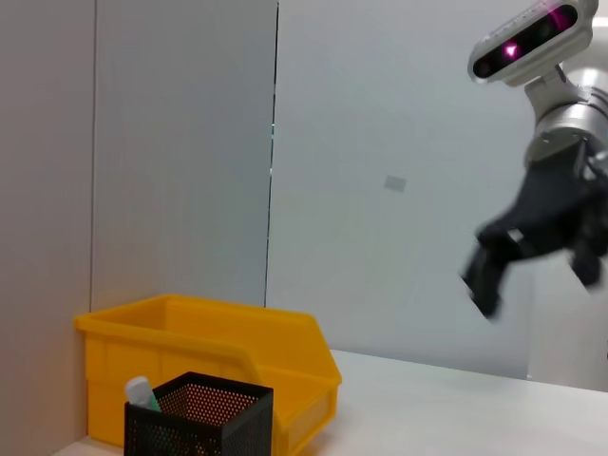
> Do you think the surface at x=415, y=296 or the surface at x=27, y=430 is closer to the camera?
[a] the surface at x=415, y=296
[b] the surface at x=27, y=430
[b]
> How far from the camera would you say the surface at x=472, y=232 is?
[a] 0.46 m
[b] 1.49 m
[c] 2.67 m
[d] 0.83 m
[d]
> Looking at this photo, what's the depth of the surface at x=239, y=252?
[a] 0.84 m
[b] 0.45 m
[a]
